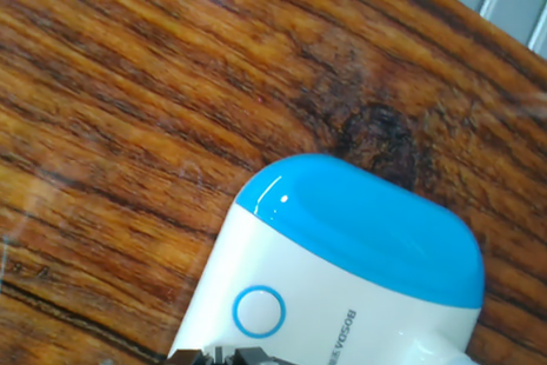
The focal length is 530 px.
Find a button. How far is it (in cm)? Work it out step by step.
Pixel: (259, 312)
Opposite edges: (259, 286), (259, 338)
Span in pixels = 338 - 286 = 52 px
Real span: about 2.5 cm
Depth = focal length * real span / span in pixels = 530 * 2.5 / 52 = 25.5 cm
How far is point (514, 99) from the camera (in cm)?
31.9
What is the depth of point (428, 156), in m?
0.310
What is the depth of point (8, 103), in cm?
25.2
